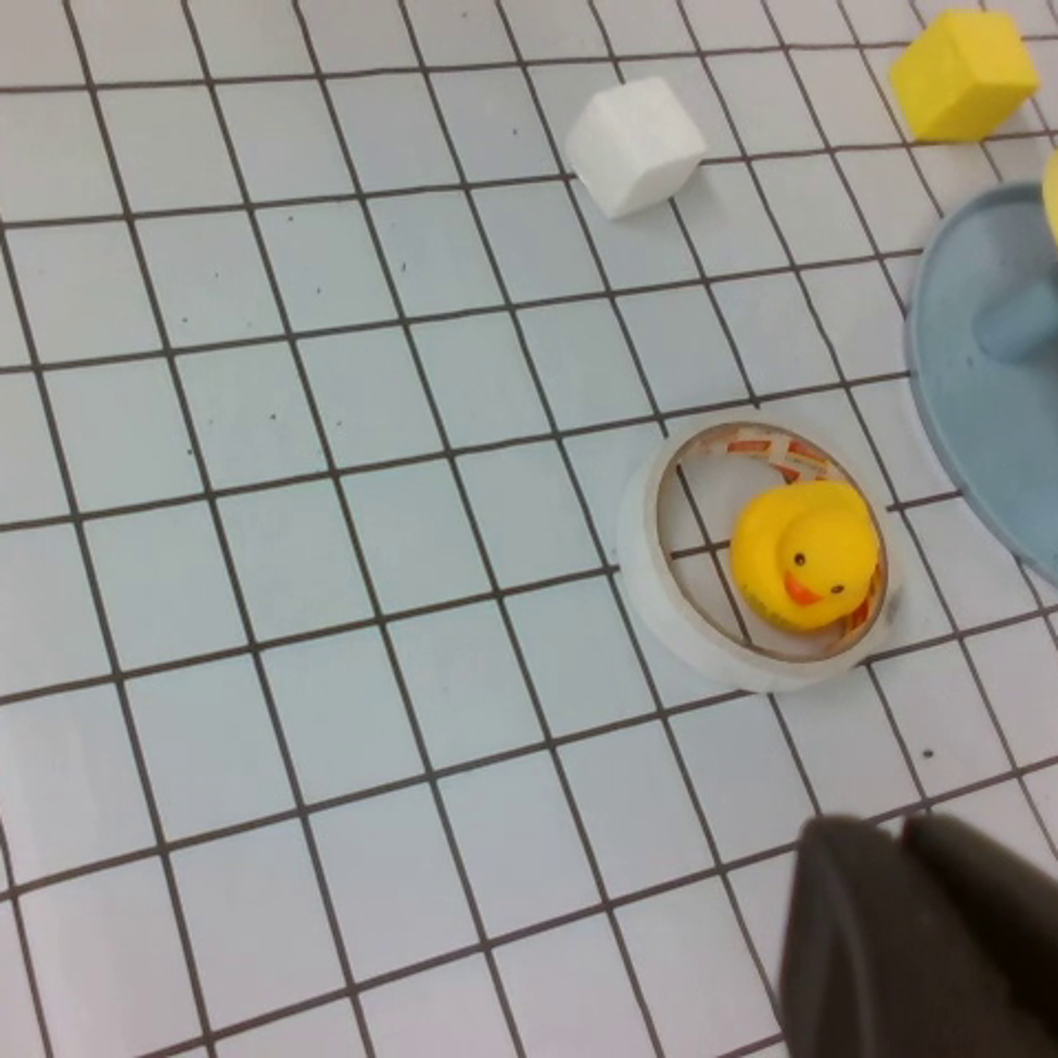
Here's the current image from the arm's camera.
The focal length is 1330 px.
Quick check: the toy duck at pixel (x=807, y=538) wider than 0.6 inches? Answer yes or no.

Yes.

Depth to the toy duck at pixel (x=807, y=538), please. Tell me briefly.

I'd say 15 inches.

